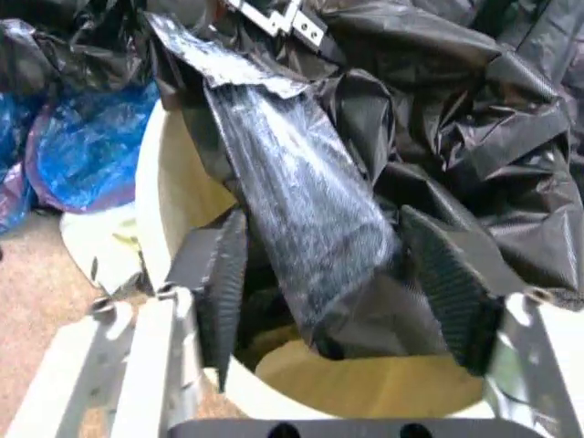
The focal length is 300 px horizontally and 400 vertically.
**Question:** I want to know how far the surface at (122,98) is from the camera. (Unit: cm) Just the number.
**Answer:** 57.3

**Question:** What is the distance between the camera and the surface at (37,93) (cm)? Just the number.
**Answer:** 48.4

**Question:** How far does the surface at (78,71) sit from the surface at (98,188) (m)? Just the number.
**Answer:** 0.151

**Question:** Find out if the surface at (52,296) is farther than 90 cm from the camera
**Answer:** No

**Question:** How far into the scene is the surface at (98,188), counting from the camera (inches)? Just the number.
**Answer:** 21.4

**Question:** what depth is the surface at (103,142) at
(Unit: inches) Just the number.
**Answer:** 21.7

